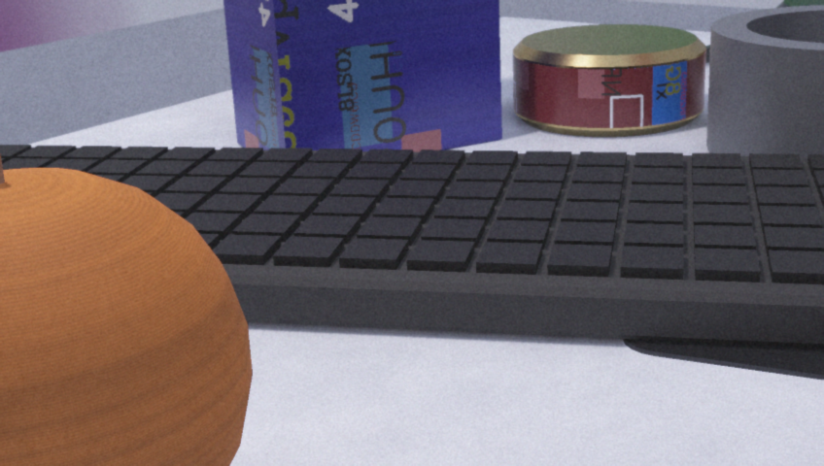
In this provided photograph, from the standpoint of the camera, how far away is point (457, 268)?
0.316 meters

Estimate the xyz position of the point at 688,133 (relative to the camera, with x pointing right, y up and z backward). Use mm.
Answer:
(117, 42, -498)

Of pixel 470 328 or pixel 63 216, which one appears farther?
pixel 470 328

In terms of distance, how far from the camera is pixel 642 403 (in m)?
0.274

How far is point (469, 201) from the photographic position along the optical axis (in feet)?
1.195

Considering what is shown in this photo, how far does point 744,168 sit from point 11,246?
0.894 feet

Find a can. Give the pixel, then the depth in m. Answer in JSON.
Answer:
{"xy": [609, 80], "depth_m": 0.486}

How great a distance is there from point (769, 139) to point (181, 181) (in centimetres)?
21.0

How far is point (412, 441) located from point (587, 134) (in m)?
0.263

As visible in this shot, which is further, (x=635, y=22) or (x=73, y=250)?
(x=635, y=22)

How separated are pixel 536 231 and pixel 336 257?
0.057 metres

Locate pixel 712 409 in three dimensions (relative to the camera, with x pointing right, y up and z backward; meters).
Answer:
(0.069, -0.040, -0.269)

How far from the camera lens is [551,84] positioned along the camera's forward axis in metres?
0.498

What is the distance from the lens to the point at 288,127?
0.456 meters

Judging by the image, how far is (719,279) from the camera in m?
0.301

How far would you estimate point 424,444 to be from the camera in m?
0.260

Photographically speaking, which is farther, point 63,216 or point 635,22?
point 635,22

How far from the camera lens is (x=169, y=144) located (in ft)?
1.713
